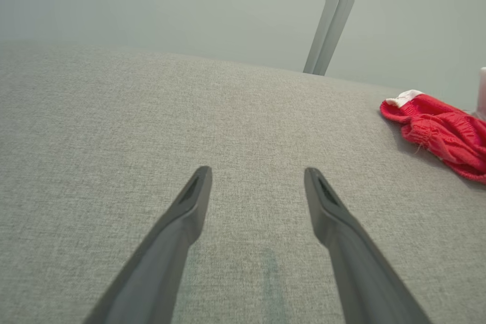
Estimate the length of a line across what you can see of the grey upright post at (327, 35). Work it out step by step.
Real span ≈ 7.2 cm
Edge pixels: (315, 31), (339, 39)
Span in pixels = √((339 − 315)² + (39 − 31)²) = 25 px
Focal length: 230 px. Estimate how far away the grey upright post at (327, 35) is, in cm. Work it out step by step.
Distance from the camera = focal length × real span ÷ span in pixels = 230 × 7.2 ÷ 25 = 66.2 cm
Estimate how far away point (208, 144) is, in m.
0.198
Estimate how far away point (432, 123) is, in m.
0.228
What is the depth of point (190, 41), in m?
0.612
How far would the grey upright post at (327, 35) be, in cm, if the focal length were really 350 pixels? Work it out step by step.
Distance from the camera = focal length × real span ÷ span in pixels = 350 × 7.2 ÷ 25 = 100.8 cm
